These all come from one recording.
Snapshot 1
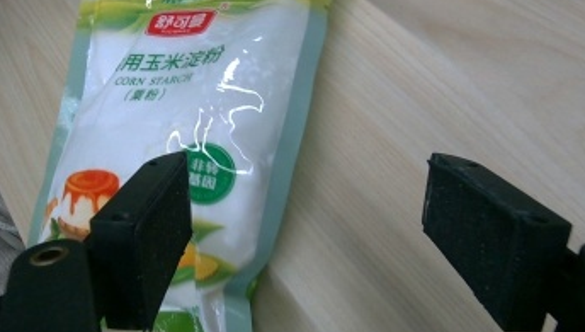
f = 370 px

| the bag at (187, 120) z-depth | 152 millimeters |
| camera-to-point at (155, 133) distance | 155 millimeters |
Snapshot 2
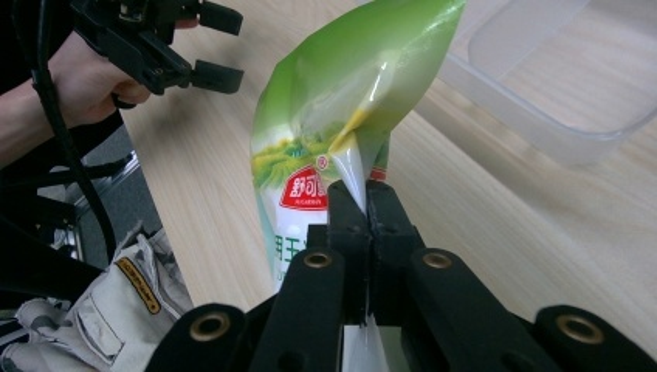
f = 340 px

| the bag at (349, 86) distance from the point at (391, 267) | 54 millimeters |
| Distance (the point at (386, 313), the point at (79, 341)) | 319 millimeters |
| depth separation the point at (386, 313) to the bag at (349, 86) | 20 millimeters |
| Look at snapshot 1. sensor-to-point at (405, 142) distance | 171 millimeters |
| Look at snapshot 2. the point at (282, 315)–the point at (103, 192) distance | 1587 millimeters |
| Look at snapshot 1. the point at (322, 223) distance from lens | 172 millimeters |
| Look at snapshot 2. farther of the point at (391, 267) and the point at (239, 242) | The point at (239, 242) |
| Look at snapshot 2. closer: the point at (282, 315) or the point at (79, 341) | The point at (282, 315) |
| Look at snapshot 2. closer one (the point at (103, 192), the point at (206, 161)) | The point at (206, 161) |
